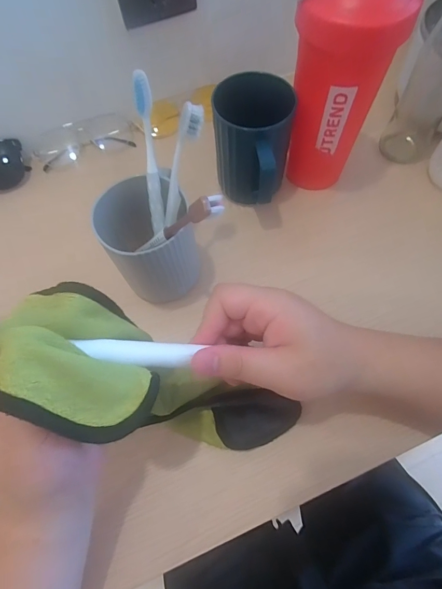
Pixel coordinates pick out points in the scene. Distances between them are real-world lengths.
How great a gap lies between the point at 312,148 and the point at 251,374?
26.2 centimetres

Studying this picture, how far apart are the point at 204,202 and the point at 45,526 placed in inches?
8.06

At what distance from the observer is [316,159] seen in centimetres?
36.1

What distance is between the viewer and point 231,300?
21.9 centimetres

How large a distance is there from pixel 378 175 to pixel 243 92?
7.80 inches

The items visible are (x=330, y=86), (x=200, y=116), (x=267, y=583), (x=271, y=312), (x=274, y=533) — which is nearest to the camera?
(x=271, y=312)

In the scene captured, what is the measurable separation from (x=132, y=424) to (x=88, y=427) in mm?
25

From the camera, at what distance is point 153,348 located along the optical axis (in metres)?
0.21

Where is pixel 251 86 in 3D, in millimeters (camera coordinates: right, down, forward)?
(30, -204, 323)

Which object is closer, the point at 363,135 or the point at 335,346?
the point at 335,346

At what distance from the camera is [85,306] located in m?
0.19

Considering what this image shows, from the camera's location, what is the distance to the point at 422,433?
0.29 metres

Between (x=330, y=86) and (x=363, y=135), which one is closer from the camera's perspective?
(x=330, y=86)

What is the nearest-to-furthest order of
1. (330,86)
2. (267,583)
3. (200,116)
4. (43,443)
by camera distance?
(43,443) → (200,116) → (330,86) → (267,583)

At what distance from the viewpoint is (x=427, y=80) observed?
371 mm

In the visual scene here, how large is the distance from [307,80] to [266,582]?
59.0 centimetres

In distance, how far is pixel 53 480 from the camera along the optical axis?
6.99 inches

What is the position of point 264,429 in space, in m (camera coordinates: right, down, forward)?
(0.038, 0.120, 0.293)

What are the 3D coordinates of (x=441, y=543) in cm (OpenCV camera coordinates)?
(28.4, 32.2, 42.7)

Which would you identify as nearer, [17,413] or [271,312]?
[17,413]

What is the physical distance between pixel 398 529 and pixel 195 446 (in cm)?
33.6

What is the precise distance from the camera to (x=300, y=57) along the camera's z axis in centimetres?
29.0

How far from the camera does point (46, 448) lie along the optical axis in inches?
6.80
